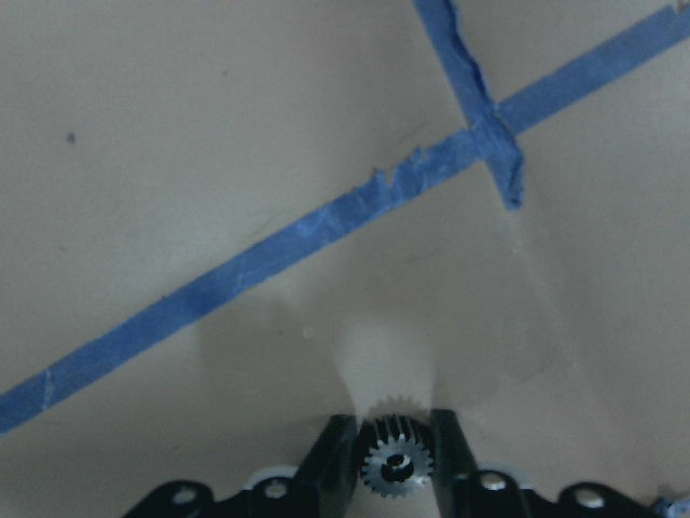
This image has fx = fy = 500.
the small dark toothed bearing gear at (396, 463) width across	0.8in.
